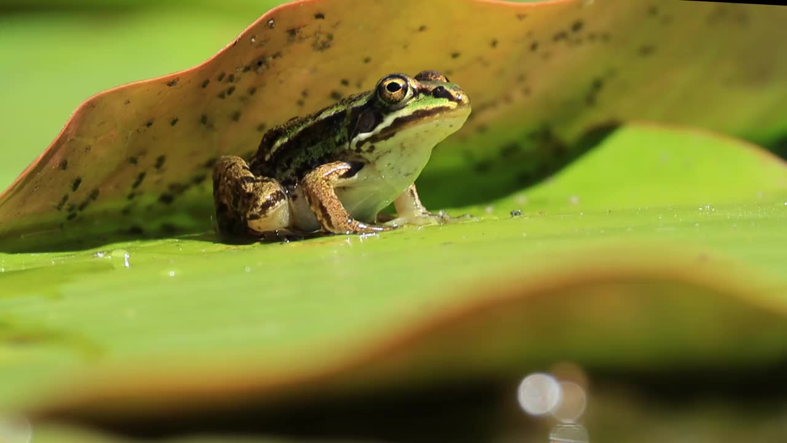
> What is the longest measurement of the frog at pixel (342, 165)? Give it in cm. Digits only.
5
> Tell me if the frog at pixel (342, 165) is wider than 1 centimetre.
yes
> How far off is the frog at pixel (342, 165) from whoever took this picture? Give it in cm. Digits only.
21
